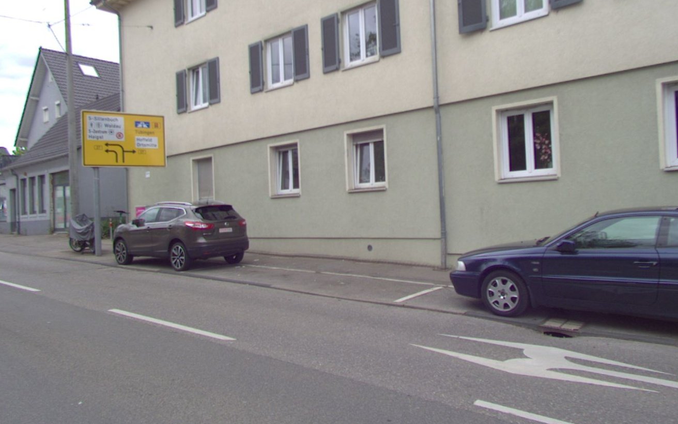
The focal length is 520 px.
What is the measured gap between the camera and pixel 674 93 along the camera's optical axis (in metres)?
8.50

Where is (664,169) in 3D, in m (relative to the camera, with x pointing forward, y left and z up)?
(8.42, -5.30, 0.68)

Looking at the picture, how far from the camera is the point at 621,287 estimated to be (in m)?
5.96

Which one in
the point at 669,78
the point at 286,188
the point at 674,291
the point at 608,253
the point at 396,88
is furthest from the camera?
the point at 286,188

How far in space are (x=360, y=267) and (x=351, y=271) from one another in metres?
0.58

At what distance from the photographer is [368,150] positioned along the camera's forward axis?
45.4 ft

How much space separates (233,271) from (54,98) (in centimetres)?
3025

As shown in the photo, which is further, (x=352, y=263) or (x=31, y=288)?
(x=352, y=263)

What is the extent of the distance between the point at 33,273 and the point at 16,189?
1969 cm

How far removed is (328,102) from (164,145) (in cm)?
681

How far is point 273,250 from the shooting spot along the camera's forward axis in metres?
14.7

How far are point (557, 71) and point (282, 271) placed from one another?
262 inches

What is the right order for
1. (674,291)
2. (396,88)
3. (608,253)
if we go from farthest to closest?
(396,88)
(608,253)
(674,291)

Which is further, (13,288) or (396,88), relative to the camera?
(396,88)

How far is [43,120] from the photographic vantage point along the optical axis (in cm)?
3607

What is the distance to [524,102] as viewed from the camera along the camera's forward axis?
10.0m

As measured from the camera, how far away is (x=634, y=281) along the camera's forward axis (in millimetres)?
5890

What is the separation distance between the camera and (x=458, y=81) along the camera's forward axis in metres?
10.7

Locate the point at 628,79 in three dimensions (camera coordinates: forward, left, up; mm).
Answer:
(8708, -4902, 2180)

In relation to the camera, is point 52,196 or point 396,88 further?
point 52,196

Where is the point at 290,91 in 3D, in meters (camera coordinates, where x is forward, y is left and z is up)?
(13.93, 1.33, 3.18)

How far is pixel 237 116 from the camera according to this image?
50.4ft

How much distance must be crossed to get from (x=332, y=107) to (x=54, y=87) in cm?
2951
